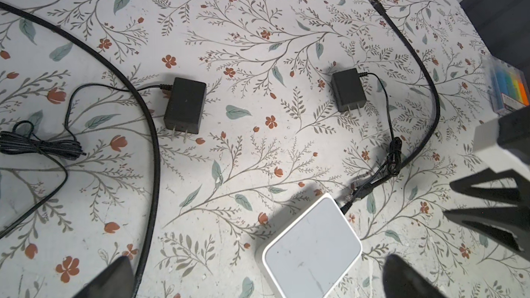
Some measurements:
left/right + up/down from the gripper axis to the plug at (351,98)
5.3 inches right and 1.5 inches down.
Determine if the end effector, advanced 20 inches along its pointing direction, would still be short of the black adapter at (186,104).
No.
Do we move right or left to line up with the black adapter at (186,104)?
Left.
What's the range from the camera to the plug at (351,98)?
13.8 inches.
